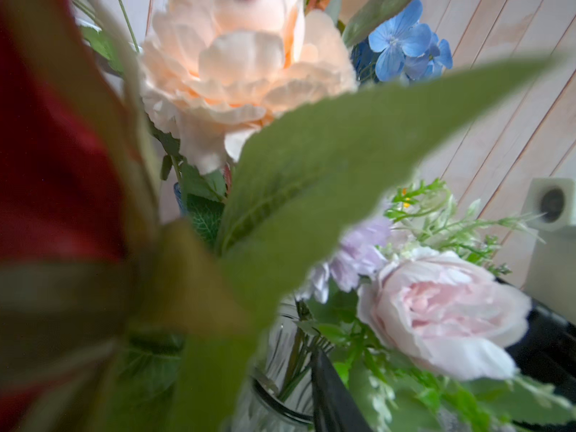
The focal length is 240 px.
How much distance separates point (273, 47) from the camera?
79 millimetres

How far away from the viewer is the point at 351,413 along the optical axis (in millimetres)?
58

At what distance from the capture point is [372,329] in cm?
9.8

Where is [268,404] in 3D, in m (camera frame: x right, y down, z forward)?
(-0.005, 0.048, 0.065)

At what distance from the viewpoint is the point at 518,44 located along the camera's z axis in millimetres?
580

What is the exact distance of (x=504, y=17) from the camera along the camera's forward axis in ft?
1.946

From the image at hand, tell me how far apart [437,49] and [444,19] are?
0.631 m

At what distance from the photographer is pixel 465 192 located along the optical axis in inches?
24.81

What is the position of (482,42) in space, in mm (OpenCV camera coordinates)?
(462, -387, 616)

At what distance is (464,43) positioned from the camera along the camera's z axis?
2.092ft

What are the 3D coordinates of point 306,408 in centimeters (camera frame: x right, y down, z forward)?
(0.6, 6.2, 8.3)

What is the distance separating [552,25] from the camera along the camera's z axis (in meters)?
0.549

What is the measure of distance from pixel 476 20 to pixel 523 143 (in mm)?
303

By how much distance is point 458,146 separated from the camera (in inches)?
24.94
